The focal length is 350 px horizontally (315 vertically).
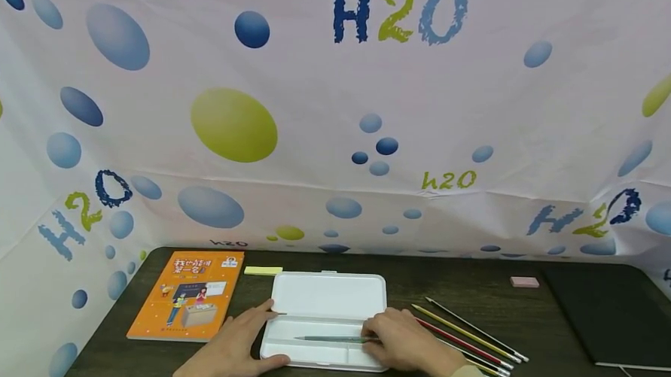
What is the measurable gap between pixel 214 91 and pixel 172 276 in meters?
0.433

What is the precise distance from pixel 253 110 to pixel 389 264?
44.0cm

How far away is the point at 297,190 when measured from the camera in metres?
0.569

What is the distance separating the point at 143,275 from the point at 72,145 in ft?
1.017

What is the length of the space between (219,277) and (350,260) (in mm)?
270

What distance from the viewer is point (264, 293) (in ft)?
2.136

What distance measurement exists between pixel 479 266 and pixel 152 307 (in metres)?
0.631

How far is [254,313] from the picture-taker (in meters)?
0.553

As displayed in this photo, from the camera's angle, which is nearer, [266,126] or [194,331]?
[266,126]

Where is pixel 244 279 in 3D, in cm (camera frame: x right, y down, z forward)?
(-18.1, 20.0, 67.8)

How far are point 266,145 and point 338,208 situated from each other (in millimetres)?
171

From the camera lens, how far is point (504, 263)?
73.5cm

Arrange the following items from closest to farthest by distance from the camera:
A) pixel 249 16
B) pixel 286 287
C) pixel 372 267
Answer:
pixel 249 16
pixel 286 287
pixel 372 267

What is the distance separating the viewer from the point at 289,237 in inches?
27.07

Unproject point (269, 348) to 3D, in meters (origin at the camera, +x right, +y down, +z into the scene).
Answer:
(-0.105, 0.286, 0.545)

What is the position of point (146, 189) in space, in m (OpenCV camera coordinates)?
(-0.343, 0.002, 0.617)

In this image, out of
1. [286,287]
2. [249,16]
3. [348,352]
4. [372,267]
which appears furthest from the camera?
[372,267]

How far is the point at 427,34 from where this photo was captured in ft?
1.301

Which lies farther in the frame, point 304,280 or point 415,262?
point 415,262

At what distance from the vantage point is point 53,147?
1.681 ft

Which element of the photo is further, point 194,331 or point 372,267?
point 372,267

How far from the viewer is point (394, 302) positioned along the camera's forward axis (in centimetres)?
63.4

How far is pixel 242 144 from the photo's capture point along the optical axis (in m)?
0.509
